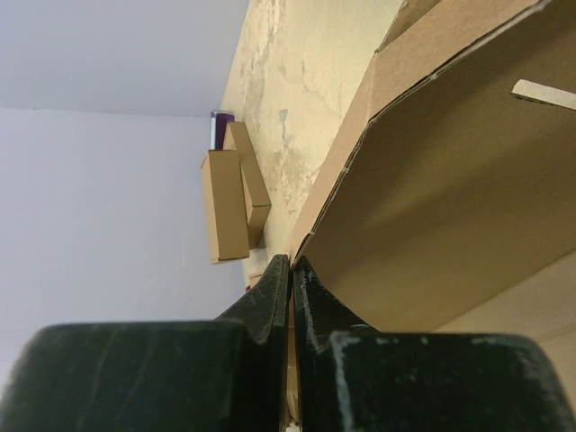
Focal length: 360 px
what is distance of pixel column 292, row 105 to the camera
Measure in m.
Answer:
Approximately 0.453 metres.
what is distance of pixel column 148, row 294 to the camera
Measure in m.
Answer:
Approximately 0.712 metres.
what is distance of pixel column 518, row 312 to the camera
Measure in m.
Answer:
Approximately 0.194 metres.
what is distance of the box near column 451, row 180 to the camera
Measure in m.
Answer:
Approximately 0.130 metres.
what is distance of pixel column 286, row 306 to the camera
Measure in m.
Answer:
Approximately 0.094 metres.
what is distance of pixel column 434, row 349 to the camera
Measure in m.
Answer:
Approximately 0.032 metres.
